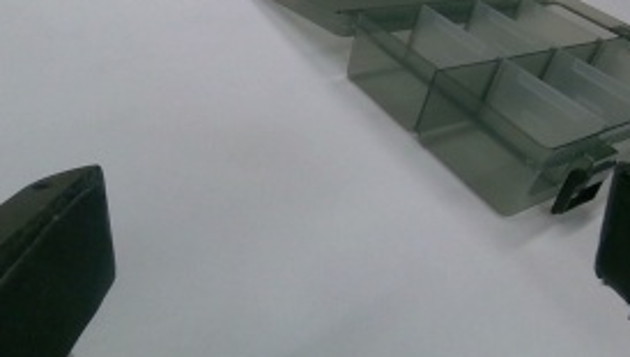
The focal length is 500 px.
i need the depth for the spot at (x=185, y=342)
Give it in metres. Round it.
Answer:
about 0.15 meters
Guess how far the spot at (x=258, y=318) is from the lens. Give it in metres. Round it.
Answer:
about 0.17 meters
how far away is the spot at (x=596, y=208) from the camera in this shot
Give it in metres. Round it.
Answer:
about 0.24 meters
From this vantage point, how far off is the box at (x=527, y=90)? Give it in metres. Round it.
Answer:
about 0.25 meters
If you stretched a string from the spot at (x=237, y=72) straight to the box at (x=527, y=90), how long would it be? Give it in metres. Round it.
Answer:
about 0.15 meters
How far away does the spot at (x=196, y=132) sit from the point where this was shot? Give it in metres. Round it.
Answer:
about 0.23 meters
